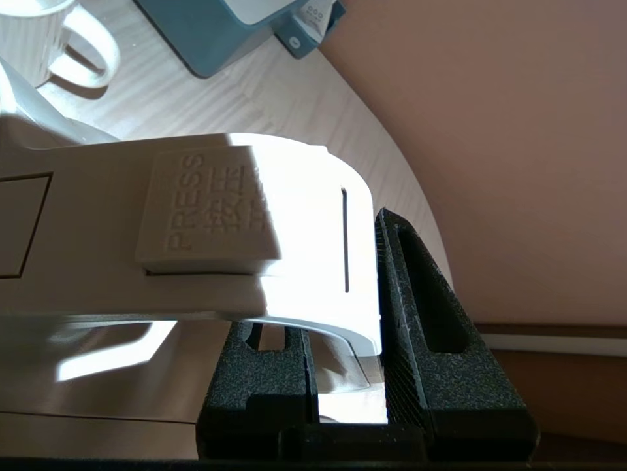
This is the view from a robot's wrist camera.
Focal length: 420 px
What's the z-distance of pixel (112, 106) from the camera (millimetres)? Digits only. 329
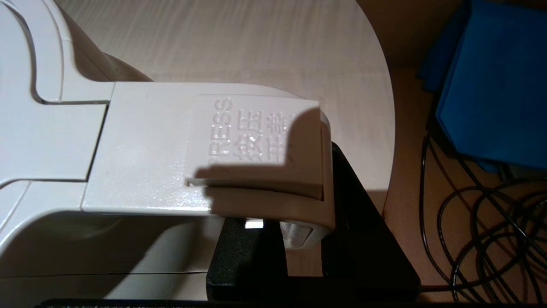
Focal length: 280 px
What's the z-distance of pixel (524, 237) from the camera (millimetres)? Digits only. 461
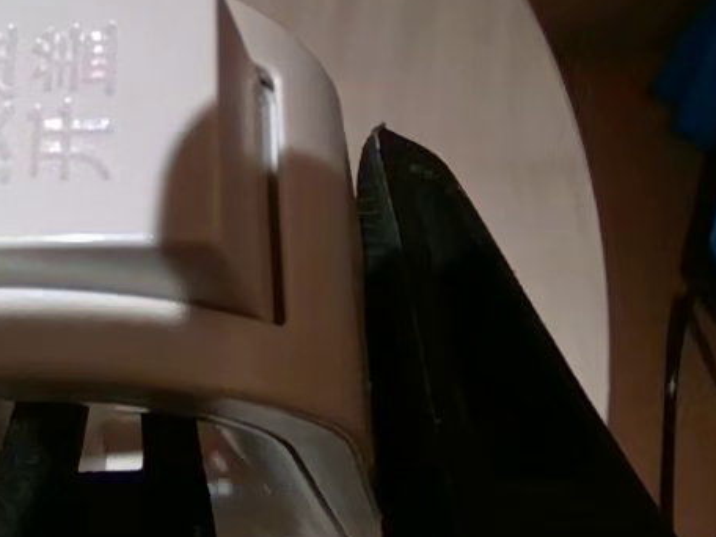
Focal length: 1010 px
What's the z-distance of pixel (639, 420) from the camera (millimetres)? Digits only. 632
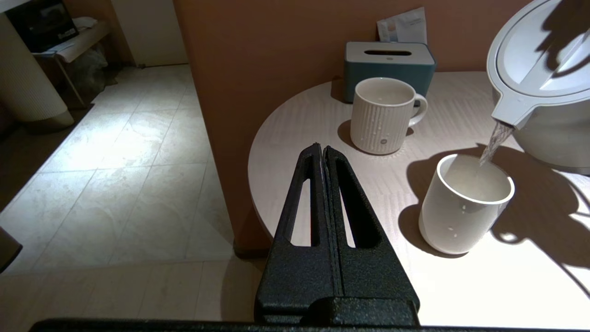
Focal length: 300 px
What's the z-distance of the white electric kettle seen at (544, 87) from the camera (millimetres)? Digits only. 261
